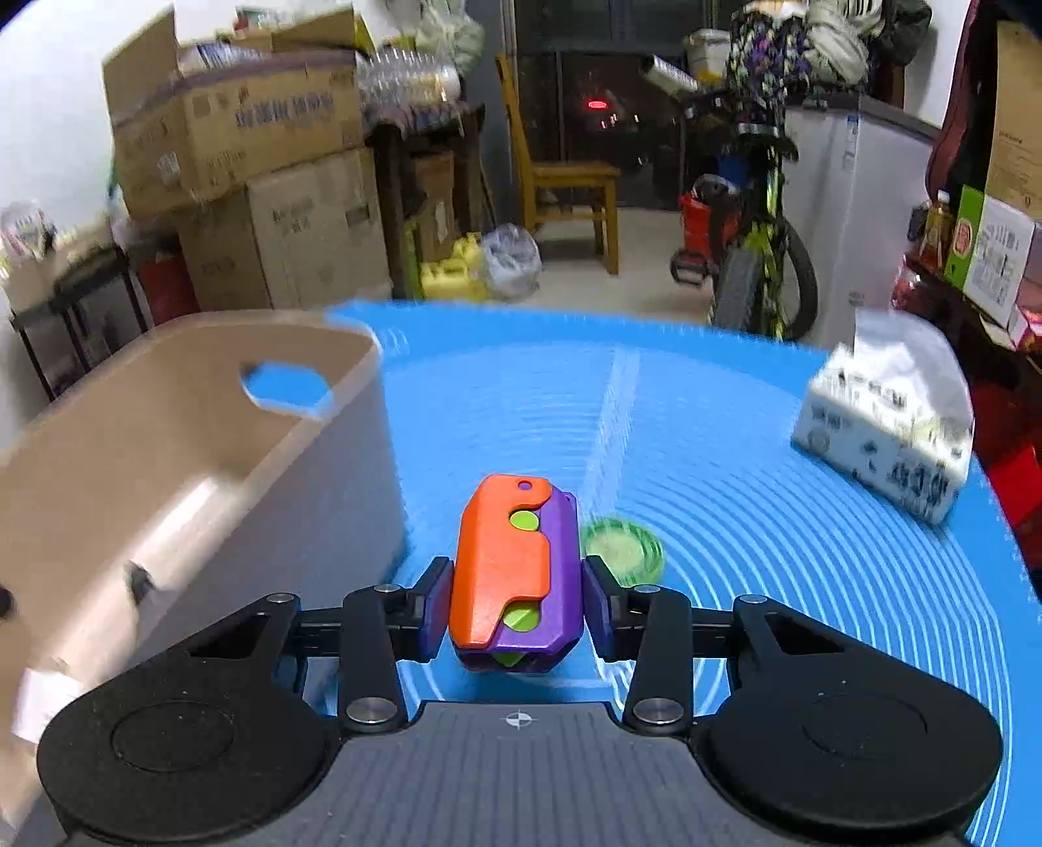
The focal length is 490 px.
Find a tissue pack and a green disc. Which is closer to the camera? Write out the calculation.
Tissue pack: pixel (866, 427), depth: about 26.2 cm
Green disc: pixel (627, 548), depth: about 22.9 cm
Comparison: 22.9 < 26.2
Closer to the camera: green disc
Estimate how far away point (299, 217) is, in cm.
76.9
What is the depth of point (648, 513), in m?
0.279
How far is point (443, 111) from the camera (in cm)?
109.9
